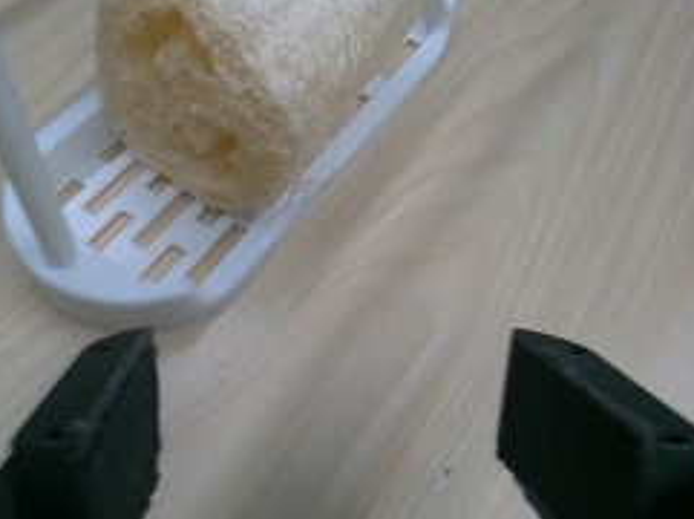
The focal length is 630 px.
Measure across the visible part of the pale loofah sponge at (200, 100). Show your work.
True span ≈ 6.5 cm
Opposite edges: (105, 100), (358, 100)
Span in pixels = 358 - 105 = 253 px
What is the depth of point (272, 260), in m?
0.169
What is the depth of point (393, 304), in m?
0.165
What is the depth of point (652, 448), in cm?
6.8
